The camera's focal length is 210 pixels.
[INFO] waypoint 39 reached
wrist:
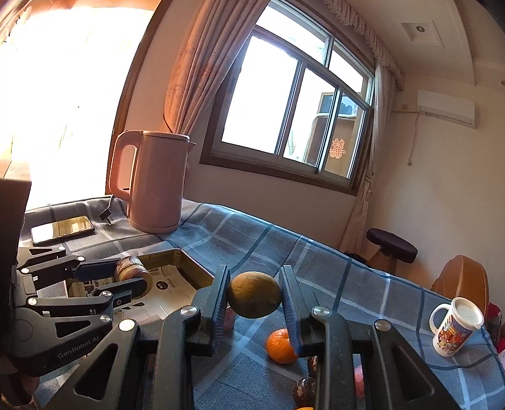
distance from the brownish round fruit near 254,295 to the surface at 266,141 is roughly 1516 millimetres
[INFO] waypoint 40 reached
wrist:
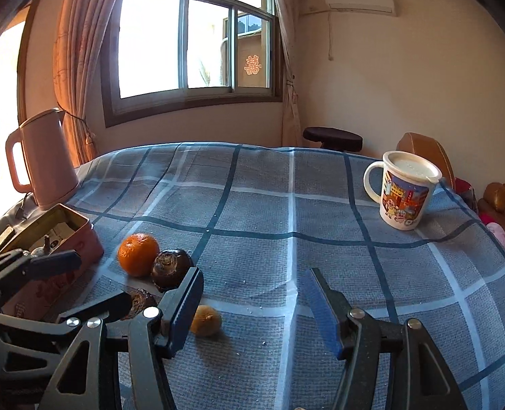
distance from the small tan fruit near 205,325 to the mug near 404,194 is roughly 276 millimetres
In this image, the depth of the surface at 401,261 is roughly 198 millimetres.
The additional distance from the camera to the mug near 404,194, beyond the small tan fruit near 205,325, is 95 millimetres.
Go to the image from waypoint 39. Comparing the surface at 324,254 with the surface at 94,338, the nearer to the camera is the surface at 94,338.
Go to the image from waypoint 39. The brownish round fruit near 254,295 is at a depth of 94 millimetres.
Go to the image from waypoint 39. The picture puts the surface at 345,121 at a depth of 1945 millimetres.
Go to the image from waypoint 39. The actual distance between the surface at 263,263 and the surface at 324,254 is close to 140 millimetres.
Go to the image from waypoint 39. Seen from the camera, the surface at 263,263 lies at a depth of 402 millimetres.
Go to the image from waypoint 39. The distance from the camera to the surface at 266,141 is 1514 millimetres.
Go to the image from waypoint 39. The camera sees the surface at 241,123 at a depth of 1353 millimetres.
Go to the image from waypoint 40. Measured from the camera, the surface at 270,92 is 2009 millimetres away.
